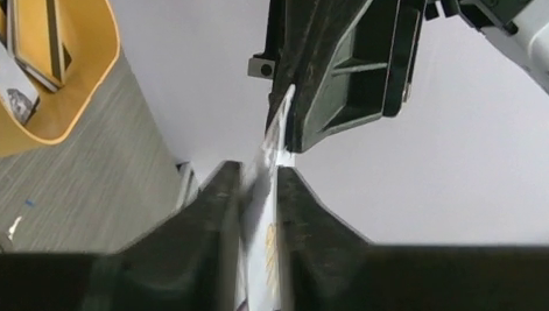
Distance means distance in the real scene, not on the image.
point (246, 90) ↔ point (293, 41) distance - 41.4 cm.
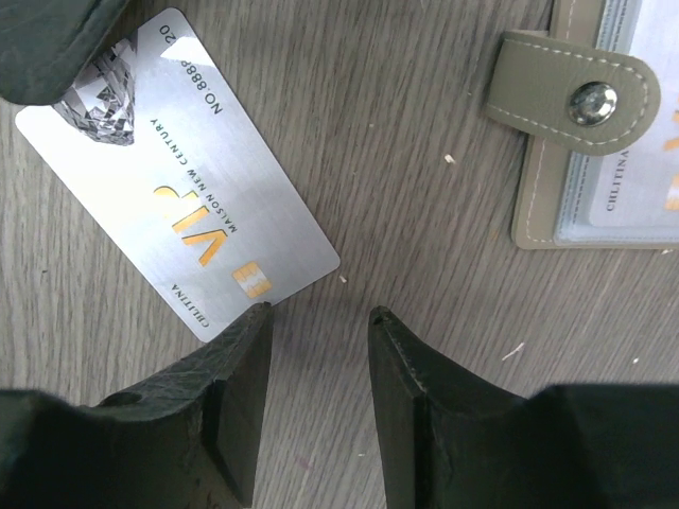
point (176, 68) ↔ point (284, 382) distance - 10.5 cm.
